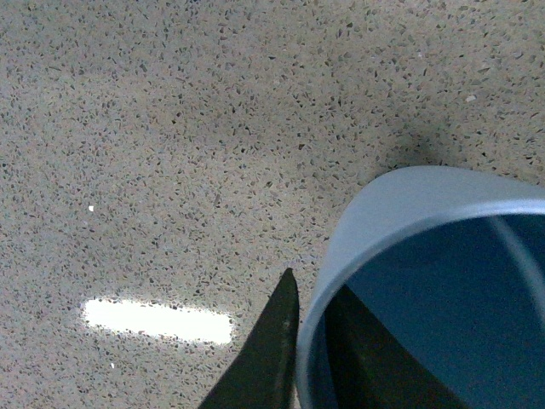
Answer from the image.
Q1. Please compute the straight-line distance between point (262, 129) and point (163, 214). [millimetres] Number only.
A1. 73

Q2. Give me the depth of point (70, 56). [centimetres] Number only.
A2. 18.7

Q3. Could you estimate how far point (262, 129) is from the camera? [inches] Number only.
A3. 6.8

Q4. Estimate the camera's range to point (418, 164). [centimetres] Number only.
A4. 16.1

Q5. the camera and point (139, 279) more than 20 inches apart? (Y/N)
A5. N

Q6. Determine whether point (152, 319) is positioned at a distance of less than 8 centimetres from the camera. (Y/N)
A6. N

